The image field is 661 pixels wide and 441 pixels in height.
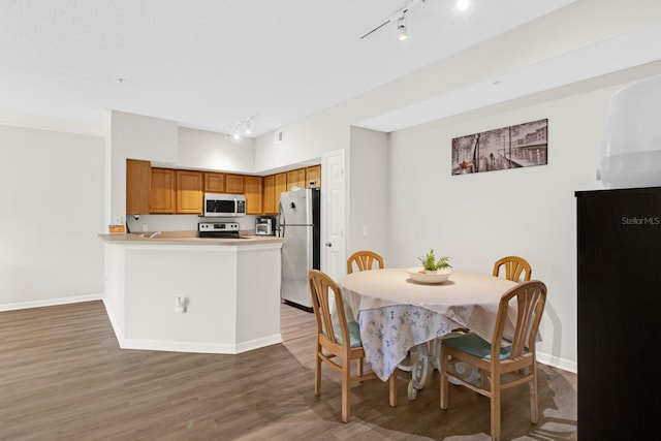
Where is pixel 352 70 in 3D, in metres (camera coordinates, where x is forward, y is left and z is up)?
(3.42, -0.21, 1.45)

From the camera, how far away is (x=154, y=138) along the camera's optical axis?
5008 millimetres

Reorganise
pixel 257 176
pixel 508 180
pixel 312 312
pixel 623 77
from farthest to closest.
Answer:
pixel 257 176, pixel 312 312, pixel 508 180, pixel 623 77

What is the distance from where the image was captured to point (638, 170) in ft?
3.34

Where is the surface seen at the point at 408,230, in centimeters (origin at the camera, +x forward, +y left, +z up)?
(429, -95, -13)

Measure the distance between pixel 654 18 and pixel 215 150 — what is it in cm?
543

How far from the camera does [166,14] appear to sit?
2486 millimetres

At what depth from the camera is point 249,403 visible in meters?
2.42

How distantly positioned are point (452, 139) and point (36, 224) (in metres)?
5.63

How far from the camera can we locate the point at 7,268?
4.79m

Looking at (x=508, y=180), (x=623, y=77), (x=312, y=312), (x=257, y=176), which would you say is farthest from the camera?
(x=257, y=176)

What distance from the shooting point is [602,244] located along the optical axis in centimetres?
95

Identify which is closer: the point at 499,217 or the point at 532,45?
the point at 532,45

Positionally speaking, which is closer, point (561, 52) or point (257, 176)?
point (561, 52)

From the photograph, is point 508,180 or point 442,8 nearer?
point 442,8

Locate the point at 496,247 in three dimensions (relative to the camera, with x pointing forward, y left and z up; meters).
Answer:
(3.43, -1.61, -0.26)

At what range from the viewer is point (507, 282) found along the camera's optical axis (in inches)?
108

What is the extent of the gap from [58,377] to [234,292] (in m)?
1.47

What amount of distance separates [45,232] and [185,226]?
6.15 ft

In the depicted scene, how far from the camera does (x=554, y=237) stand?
302 centimetres

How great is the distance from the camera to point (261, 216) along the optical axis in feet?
22.6

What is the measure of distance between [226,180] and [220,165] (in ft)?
1.06

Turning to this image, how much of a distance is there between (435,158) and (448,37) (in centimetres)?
145
